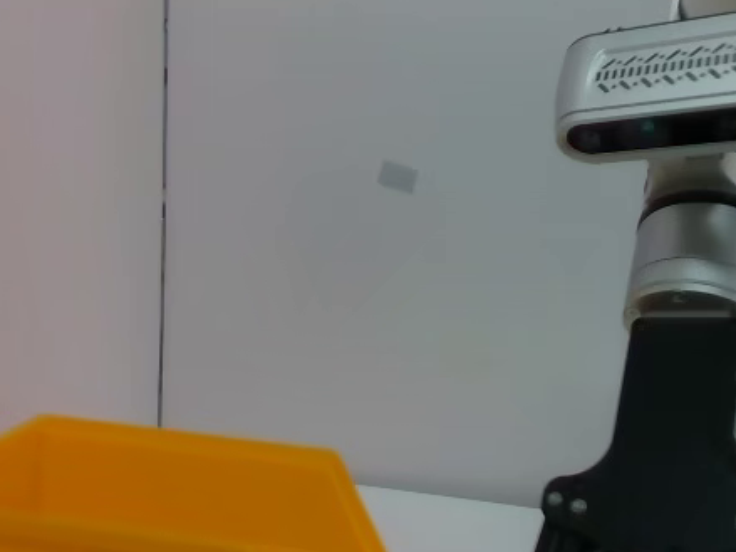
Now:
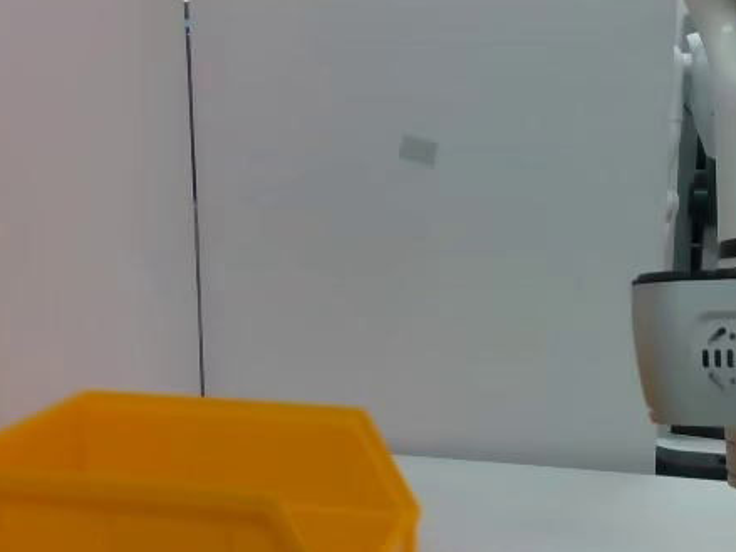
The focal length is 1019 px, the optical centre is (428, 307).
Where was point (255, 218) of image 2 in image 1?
[226, 236]
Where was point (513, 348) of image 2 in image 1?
[483, 383]
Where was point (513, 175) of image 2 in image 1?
[494, 209]
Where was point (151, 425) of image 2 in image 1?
[113, 456]
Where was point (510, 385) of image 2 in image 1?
[478, 420]
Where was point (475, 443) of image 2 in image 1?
[438, 477]
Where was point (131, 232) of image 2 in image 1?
[98, 245]
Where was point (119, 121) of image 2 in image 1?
[93, 131]
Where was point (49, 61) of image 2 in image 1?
[25, 67]
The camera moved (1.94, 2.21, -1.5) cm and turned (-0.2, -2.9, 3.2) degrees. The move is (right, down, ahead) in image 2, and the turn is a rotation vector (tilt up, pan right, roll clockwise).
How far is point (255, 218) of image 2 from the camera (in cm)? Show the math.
Match in image 1: (226, 236)
Lens distortion: small
Without the rotation = (226, 236) rotated by (0.2, 2.9, -3.2) degrees = (275, 243)
Shift in y = 243 - 218 = 25 px
Pixels from centre = 243 - 307 = -64 px
Depth = (focal length · move down - pixels from centre · move ahead) / shift = (1019 · 2.21 - (-64) · (-1.5)) / 25 = (2251.99 - 96) / 25 = 2155.99 / 25 = 86.2 cm
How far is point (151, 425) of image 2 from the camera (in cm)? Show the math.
Match in image 1: (113, 456)
Lens distortion: small
Without the rotation = (113, 456) rotated by (0.2, 2.9, -3.2) degrees = (177, 466)
Shift in y = 466 - 425 = 41 px
Pixels from centre = 466 - 307 = 159 px
Depth = (focal length · move down - pixels from centre · move ahead) / shift = (1019 · 2.21 - 159 · (-1.5)) / 41 = (2251.99 - (-238.5)) / 41 = 2490.49 / 41 = 60.7 cm
